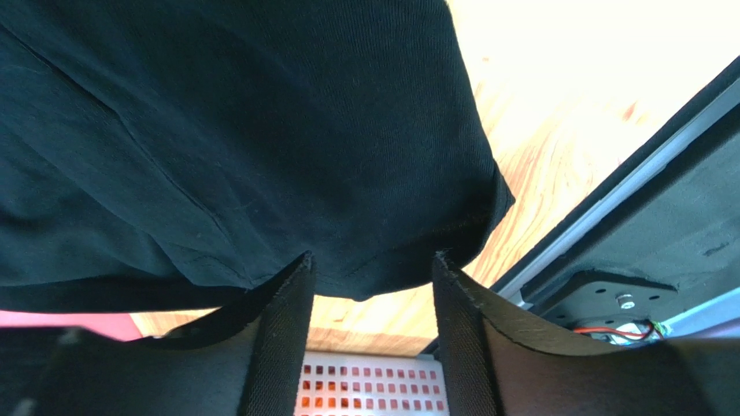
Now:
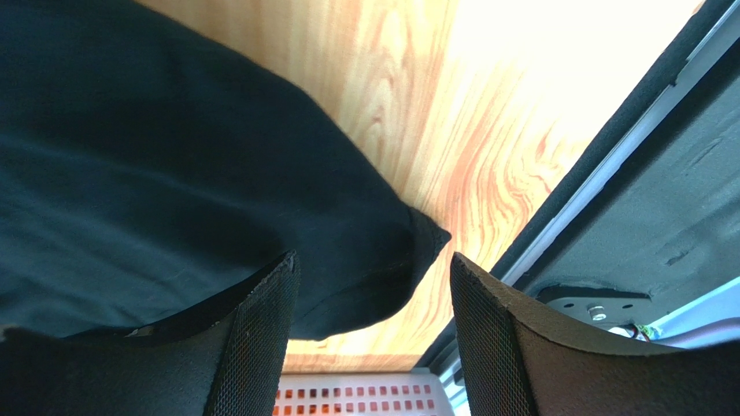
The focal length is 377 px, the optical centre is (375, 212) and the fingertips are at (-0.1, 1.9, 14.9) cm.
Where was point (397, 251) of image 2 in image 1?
[462, 210]
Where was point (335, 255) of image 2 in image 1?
[401, 206]
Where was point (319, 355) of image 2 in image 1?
[332, 330]
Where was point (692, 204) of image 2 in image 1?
out of view
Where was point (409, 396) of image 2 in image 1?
[415, 380]
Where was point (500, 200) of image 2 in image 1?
[570, 168]
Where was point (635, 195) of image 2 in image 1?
[694, 179]
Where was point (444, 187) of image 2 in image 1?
[523, 146]
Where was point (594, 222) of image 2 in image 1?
[648, 202]
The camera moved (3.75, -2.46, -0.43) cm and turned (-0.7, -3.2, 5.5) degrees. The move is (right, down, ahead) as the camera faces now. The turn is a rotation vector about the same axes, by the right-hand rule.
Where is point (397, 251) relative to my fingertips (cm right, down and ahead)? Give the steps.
Match in image 1: (462, 210)
Lens distortion: small
Corrected for the turn = (462, 210) rotated by (0.7, 3.2, -5.5) degrees = (484, 196)
Disparity in x = 484 − 397 = 87 px
Pixels from centre = 484 − 375 = 109 px
Depth = (focal length × move right − pixels from centre × move ahead) / disparity = (377 × 3.75 − 109 × (-0.43)) / 87 = (1413.75 − (-46.87)) / 87 = 1460.62 / 87 = 16.8 cm
Right of the camera = (x − centre x) × depth / focal length = (397 − 375) × 16.8 / 377 = 1.0 cm
Down from the camera = (y − centre y) × depth / focal length = (251 − 212) × 16.8 / 377 = 1.7 cm
Offset = (right, down, depth) − fingertips = (1.0, 1.7, 16.8) − (-0.1, 1.9, 14.9) = (1.1, -0.2, 1.9) cm
Is that point where the fingertips would close? maybe
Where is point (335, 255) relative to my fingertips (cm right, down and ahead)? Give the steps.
Match in image 1: (401, 206)
Lens distortion: small
Corrected for the turn = (401, 206) rotated by (0.7, 3.2, -5.5) degrees = (421, 198)
Disparity in x = 421 − 335 = 86 px
Pixels from centre = 421 − 375 = 46 px
Depth = (focal length × move right − pixels from centre × move ahead) / disparity = (377 × 3.75 − 46 × (-0.43)) / 86 = (1413.75 − (-19.78)) / 86 = 1433.53 / 86 = 16.7 cm
Right of the camera = (x − centre x) × depth / focal length = (335 − 375) × 16.7 / 377 = -1.8 cm
Down from the camera = (y − centre y) × depth / focal length = (255 − 212) × 16.7 / 377 = 1.9 cm
Offset = (right, down, depth) − fingertips = (-1.8, 1.9, 16.7) − (-0.1, 1.9, 14.9) = (-1.7, 0.0, 1.8) cm
Is that point where the fingertips would close? maybe
